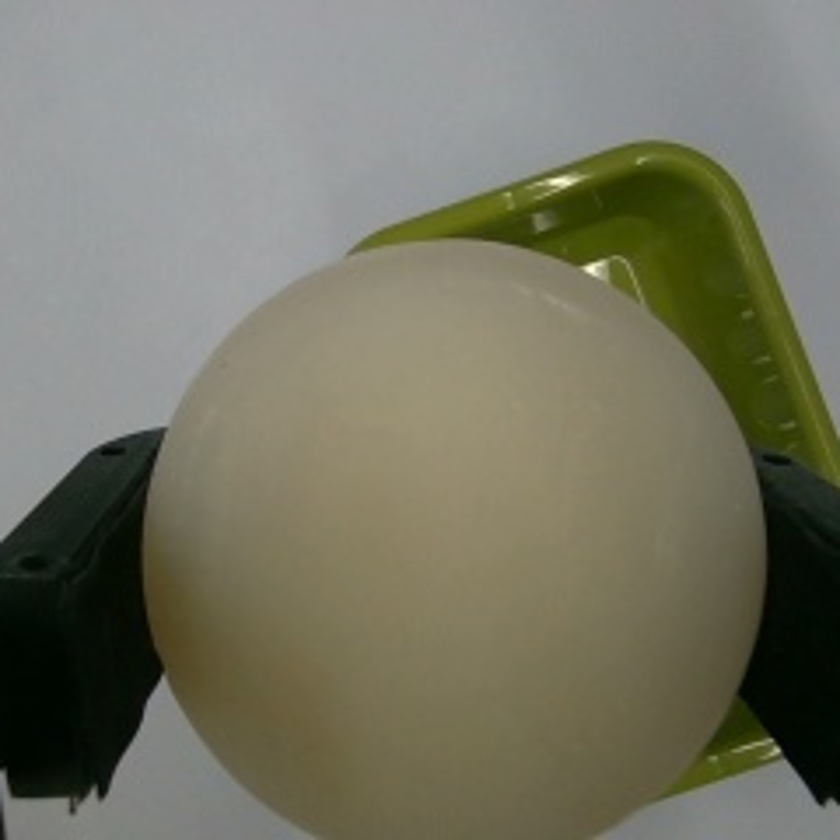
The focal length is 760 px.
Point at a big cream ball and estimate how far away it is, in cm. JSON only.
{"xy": [456, 519], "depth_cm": 6.8}
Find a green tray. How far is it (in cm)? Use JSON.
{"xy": [638, 215], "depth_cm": 17.4}
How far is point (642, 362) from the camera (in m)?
0.073
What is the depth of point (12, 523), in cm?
19.6
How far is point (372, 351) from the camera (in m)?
0.071
